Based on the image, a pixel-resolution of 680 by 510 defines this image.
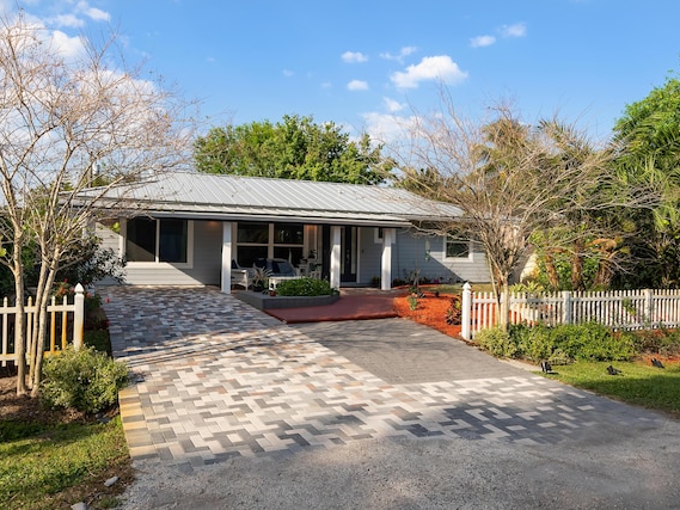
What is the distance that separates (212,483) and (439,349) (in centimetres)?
619

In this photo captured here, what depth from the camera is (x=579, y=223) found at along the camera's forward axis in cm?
1137

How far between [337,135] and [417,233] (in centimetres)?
2106

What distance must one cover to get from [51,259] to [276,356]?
3525mm

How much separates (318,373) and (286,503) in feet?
12.7

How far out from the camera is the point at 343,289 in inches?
714

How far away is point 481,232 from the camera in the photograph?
31.6 feet

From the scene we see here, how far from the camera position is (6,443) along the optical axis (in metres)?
5.42

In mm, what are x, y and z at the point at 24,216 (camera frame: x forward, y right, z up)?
(6632, -3767, 457)

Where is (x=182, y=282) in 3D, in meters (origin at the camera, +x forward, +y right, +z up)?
(16.90, -4.79, -0.83)

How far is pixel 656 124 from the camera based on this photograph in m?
11.9

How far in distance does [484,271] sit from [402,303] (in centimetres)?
970

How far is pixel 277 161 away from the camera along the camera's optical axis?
3732 centimetres

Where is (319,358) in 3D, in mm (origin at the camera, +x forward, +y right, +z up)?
(8561, -313, -1597)

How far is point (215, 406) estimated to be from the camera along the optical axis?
6.01 metres

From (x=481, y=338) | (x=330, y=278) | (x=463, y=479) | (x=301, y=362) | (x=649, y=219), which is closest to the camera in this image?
(x=463, y=479)

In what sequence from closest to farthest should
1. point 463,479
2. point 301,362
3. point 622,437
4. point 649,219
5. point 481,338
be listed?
point 463,479
point 622,437
point 301,362
point 481,338
point 649,219

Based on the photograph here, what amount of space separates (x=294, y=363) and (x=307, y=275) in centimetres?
951

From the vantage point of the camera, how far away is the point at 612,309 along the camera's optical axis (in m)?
11.6

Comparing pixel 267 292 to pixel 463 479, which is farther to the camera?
pixel 267 292

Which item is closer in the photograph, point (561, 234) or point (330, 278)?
point (561, 234)

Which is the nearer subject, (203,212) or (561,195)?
(561,195)

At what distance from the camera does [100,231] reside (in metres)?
16.0
